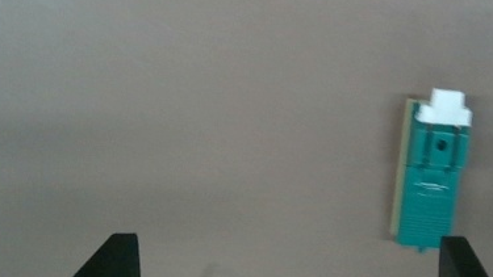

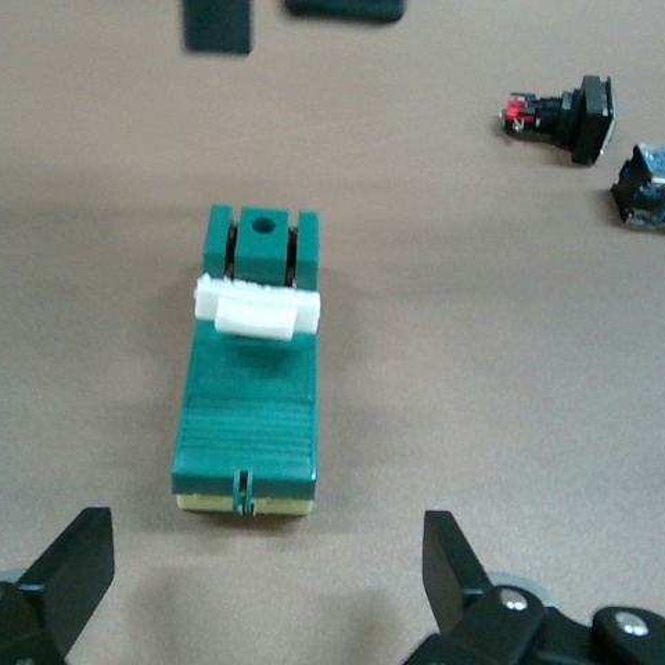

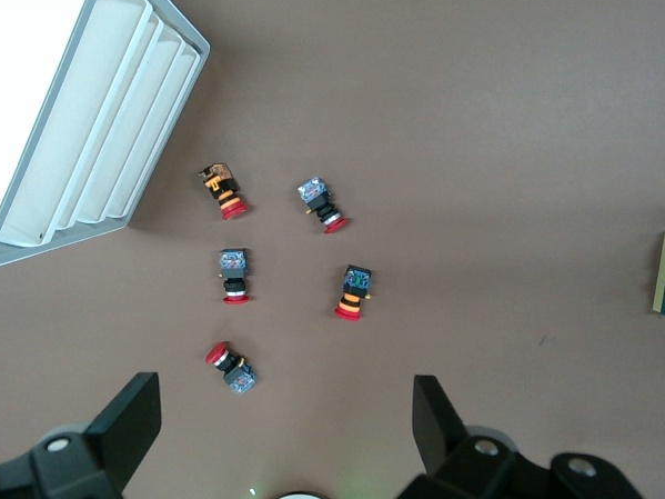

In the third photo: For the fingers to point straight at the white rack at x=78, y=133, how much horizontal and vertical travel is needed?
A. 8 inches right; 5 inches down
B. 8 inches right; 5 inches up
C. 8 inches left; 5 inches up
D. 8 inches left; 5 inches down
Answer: C. 8 inches left; 5 inches up
